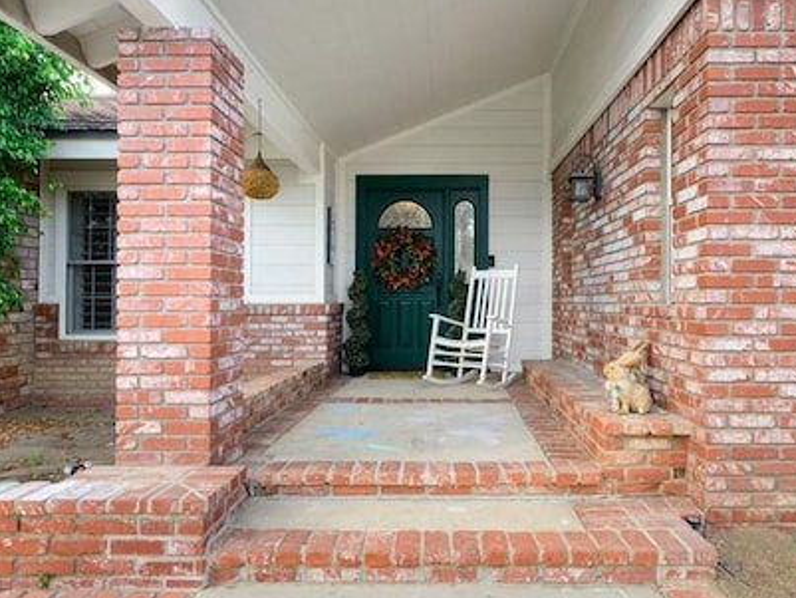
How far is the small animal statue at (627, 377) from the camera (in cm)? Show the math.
Opposite edges: (641, 341), (640, 414)
Physical size ≈ 32.5 cm
Size in pixels = √((641 − 640)² + (414 − 341)²) = 73 px
Focal length ≈ 650 px
Distance = focal length × physical size ÷ size in pixels = 650 × 32.5 ÷ 73 = 289.4 cm
